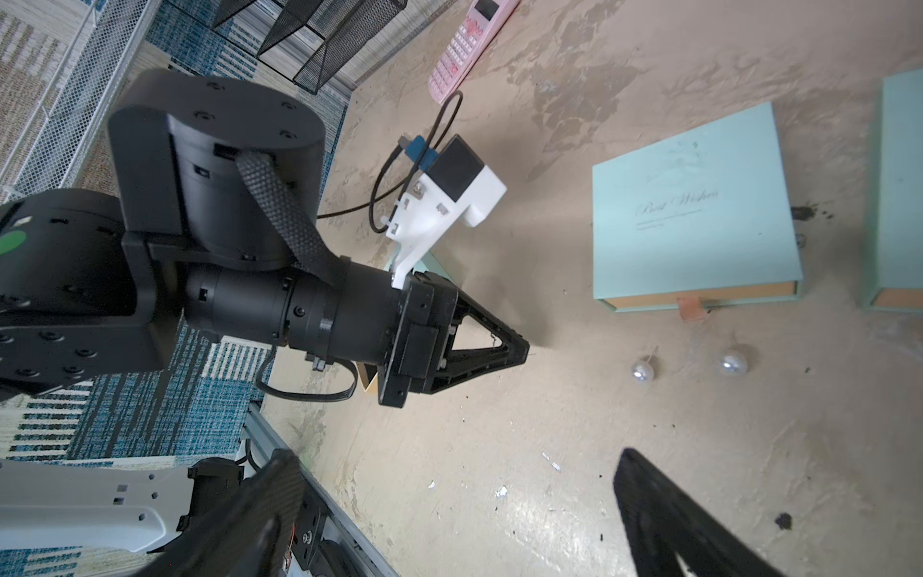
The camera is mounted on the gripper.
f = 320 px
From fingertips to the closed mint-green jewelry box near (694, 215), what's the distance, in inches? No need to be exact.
7in in a straight line.
